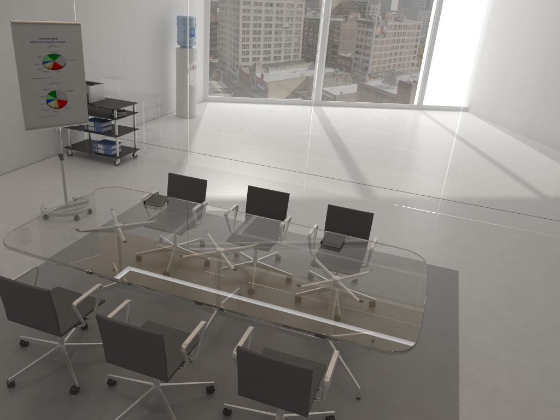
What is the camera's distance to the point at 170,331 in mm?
3212

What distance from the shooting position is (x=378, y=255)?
377cm

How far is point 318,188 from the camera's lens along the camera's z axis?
695 centimetres

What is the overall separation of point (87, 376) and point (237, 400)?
105cm

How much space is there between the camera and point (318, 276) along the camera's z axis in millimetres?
3420

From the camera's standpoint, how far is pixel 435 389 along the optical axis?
3.51 metres

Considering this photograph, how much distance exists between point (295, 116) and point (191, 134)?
168 cm

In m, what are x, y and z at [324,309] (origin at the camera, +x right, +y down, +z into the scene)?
(0.28, 0.63, 3.06)

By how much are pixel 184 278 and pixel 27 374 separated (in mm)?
1275

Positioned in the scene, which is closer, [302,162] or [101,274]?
[101,274]

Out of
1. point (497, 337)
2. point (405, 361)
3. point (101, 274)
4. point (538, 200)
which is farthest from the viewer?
point (538, 200)

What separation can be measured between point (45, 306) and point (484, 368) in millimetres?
3188

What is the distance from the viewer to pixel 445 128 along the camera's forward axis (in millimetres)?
6086

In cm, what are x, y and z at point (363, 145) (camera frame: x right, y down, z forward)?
(112, -87, 650)

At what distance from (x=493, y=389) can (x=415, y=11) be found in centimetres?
425

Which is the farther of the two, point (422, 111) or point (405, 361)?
point (422, 111)

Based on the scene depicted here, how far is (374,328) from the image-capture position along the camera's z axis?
9.61ft

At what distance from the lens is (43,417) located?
9.89ft

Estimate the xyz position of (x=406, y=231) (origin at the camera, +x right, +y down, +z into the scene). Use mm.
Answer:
(1536, 263, 5911)

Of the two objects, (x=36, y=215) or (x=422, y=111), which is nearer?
(x=36, y=215)

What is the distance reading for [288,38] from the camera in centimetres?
630

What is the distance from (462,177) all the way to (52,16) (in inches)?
237

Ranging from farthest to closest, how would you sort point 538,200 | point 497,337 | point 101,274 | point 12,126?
point 12,126
point 538,200
point 497,337
point 101,274
